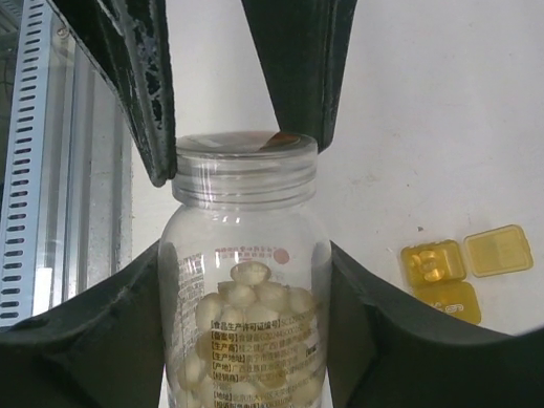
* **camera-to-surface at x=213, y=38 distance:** 14.8 inches
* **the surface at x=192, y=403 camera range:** 4.3 inches
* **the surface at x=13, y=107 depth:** 15.2 inches
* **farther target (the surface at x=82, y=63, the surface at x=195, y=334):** The surface at x=82, y=63
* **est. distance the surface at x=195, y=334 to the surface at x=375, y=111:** 11.1 inches
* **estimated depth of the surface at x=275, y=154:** 3.8 inches
